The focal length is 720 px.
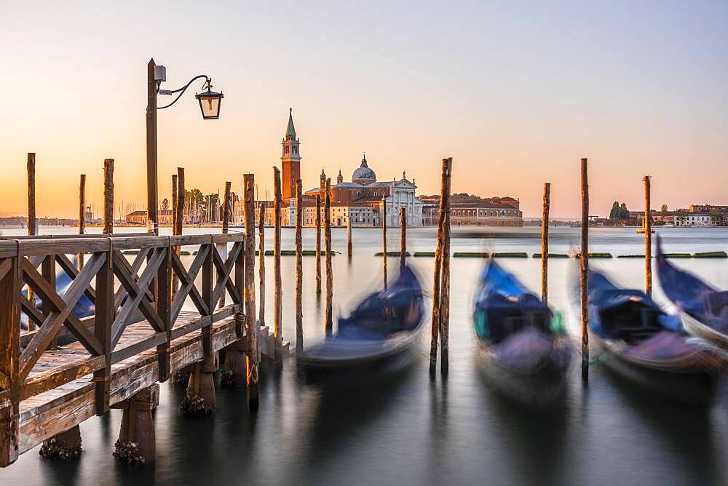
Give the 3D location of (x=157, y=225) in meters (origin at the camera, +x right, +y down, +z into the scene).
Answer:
(-1.68, -0.15, 5.84)

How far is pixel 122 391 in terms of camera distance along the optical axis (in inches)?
164

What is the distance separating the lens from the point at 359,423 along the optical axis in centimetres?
657

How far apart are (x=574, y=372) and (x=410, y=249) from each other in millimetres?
35184

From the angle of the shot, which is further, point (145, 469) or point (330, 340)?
point (330, 340)

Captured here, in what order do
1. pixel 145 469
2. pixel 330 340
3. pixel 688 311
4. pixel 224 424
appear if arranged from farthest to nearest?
1. pixel 688 311
2. pixel 330 340
3. pixel 224 424
4. pixel 145 469

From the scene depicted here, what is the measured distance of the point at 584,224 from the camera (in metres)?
7.68

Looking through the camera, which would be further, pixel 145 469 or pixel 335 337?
pixel 335 337

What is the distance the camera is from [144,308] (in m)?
4.36

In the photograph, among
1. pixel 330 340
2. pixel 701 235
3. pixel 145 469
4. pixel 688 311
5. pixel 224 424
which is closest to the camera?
pixel 145 469

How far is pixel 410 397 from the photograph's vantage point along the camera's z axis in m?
7.50

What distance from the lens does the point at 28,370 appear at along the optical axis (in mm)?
3215

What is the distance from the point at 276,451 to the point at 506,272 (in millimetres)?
4308

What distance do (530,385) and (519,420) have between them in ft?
2.80

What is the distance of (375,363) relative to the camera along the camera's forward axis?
7941mm

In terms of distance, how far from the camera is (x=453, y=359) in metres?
9.80

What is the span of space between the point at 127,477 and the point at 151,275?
5.18ft

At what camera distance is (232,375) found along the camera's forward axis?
7.28 metres

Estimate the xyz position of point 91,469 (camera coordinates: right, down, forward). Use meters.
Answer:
(-1.92, 1.60, 5.05)

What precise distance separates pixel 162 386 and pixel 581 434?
13.8 feet

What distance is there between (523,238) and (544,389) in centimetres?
6382

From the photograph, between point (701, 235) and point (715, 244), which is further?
point (701, 235)

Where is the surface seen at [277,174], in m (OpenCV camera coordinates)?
(-1.01, -0.80, 8.33)
